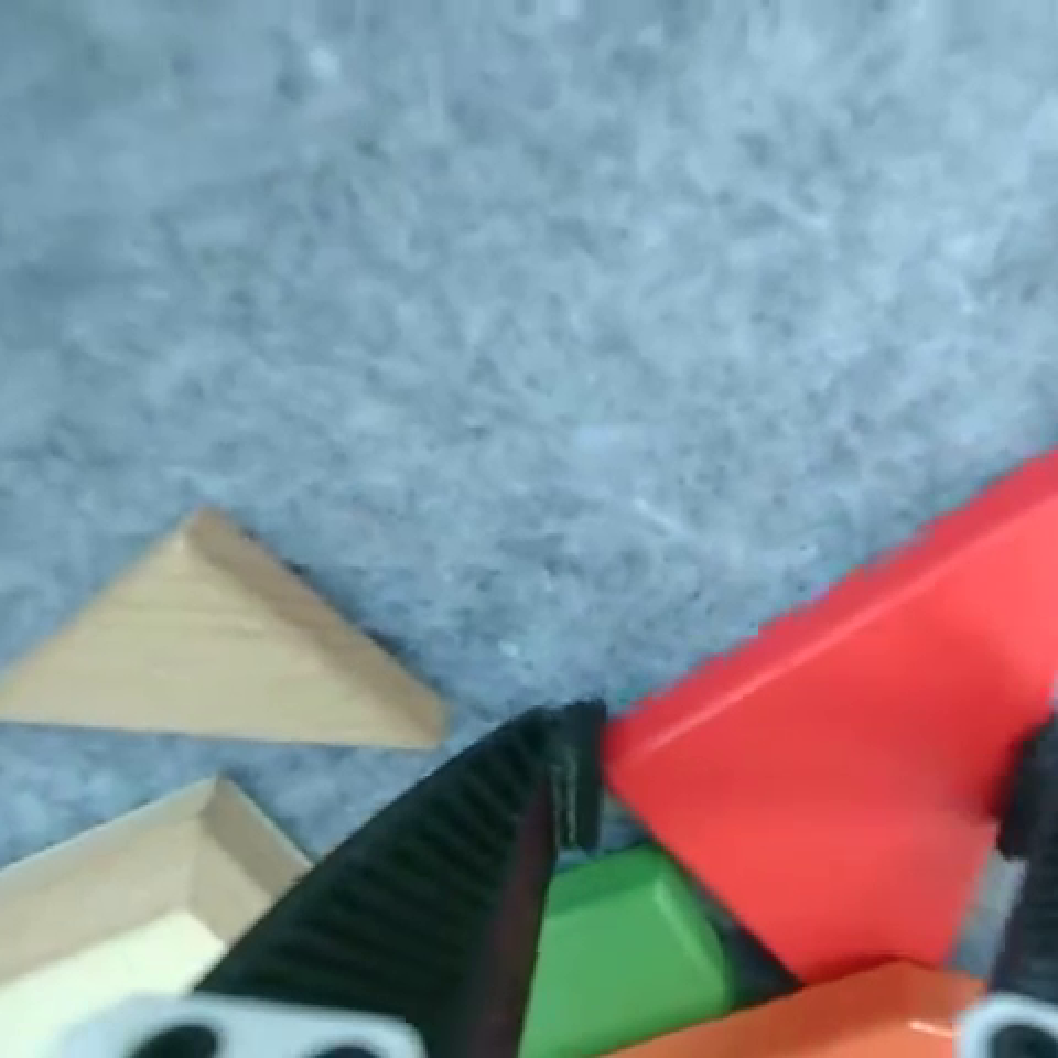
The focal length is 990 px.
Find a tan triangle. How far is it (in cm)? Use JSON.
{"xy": [208, 640], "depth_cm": 9.6}
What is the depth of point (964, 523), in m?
0.100
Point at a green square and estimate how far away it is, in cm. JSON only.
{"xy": [631, 968], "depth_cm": 12.2}
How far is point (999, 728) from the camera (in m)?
0.108
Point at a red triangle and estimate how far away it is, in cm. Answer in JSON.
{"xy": [821, 770], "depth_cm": 10.9}
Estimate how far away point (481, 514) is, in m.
0.101
